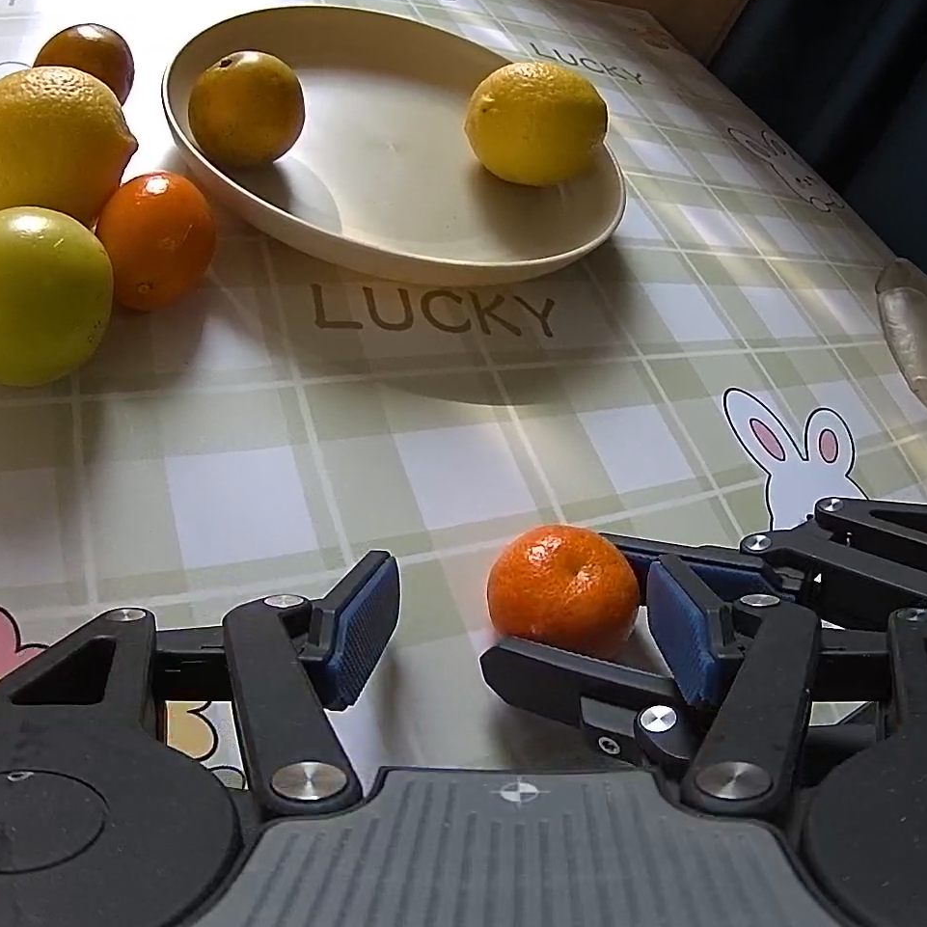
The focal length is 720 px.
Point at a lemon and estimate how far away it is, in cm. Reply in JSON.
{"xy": [537, 118], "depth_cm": 27.0}
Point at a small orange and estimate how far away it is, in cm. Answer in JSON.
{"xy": [157, 235], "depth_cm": 17.7}
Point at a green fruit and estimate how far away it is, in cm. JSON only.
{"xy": [29, 310], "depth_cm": 14.0}
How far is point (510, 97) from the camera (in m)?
0.269
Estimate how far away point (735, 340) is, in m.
0.304
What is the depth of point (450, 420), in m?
0.215
